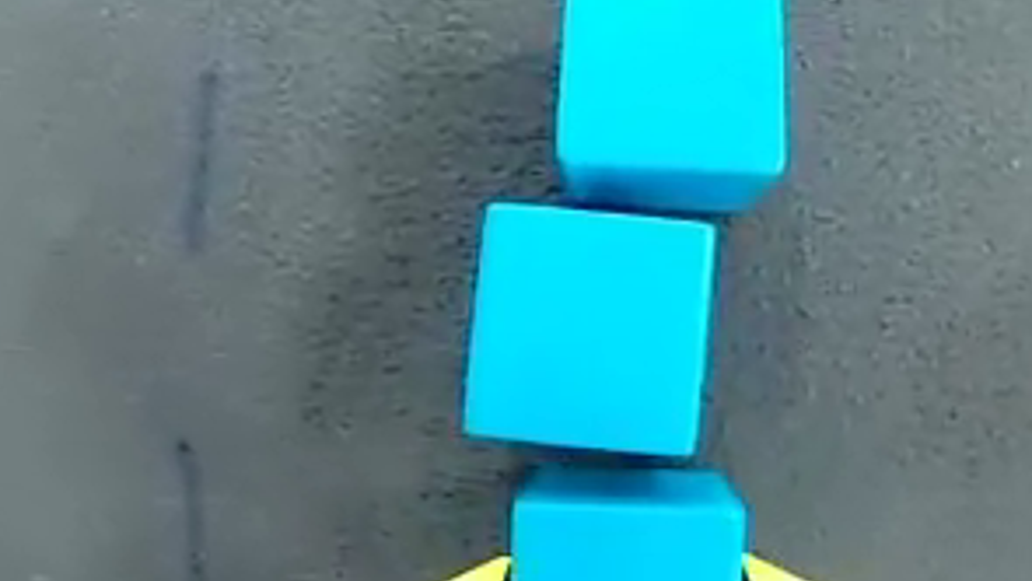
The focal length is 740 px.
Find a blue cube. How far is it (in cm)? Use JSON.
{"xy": [669, 64], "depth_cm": 9.3}
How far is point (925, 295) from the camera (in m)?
0.121
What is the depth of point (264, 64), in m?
0.121
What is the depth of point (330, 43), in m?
0.122
